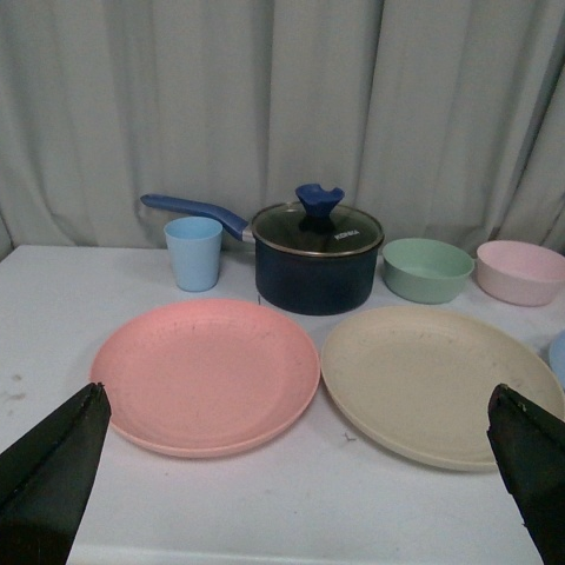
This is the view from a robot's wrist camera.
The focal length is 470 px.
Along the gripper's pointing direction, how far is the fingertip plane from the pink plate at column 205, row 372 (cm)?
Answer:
30.3 cm along the approach axis.
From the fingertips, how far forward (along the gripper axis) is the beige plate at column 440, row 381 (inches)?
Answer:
11.3 in in the pointing direction.
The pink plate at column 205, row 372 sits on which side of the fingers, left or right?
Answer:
Left, judging by the image.
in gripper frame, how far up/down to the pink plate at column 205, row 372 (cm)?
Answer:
The up/down move of the end effector in its own frame that lines it up with the pink plate at column 205, row 372 is 25.0 cm down.
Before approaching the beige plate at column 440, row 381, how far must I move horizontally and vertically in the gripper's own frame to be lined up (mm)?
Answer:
Shift 190 mm to the right and 249 mm down.
